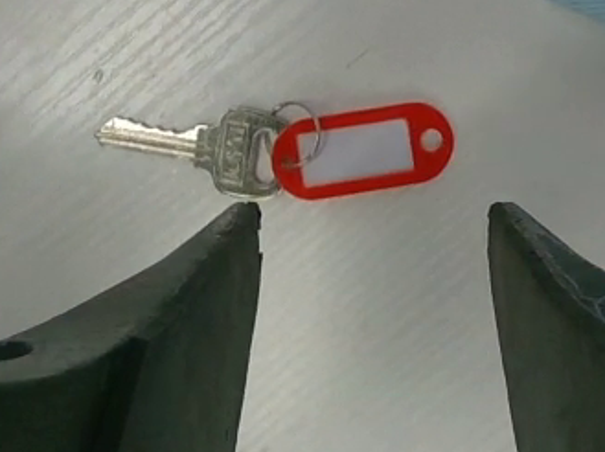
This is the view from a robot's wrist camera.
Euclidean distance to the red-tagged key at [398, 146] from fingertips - 48 millimetres
